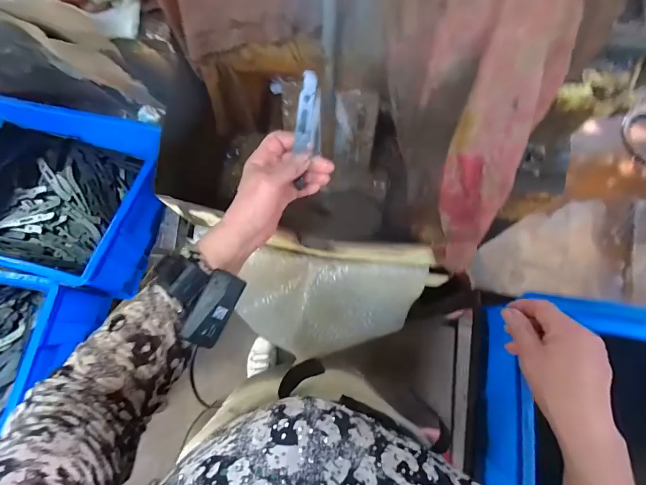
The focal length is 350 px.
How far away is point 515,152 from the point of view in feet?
1.522

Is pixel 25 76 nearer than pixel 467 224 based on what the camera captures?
No

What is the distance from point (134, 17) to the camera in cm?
50.3

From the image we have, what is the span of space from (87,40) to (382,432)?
0.606 meters

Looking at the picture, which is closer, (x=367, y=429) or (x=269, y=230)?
(x=367, y=429)

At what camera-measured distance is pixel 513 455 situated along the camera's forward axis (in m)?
0.503

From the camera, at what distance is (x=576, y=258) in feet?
4.498

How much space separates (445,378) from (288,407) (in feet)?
3.283

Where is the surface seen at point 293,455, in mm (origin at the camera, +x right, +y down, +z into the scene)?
(-18, 128, 211)

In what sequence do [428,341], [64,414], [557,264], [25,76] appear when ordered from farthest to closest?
[557,264]
[428,341]
[25,76]
[64,414]

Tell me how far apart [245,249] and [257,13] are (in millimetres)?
297

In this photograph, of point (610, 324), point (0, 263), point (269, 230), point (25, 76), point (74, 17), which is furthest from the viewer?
point (610, 324)

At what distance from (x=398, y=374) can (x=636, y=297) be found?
3.306ft

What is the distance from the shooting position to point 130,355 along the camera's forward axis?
30.0 centimetres

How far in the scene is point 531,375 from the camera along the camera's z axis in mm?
320

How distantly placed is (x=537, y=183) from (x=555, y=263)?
0.860 metres

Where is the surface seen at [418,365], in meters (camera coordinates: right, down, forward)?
(0.341, 0.442, 1.265)

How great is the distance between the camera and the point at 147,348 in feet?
1.011

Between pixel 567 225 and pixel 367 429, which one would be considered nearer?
pixel 367 429

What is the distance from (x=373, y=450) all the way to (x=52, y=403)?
9.25 inches

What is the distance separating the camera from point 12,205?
686 millimetres

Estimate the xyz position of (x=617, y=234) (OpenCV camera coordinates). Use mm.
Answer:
(1172, -33, 1402)

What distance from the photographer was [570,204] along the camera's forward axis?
1407 millimetres
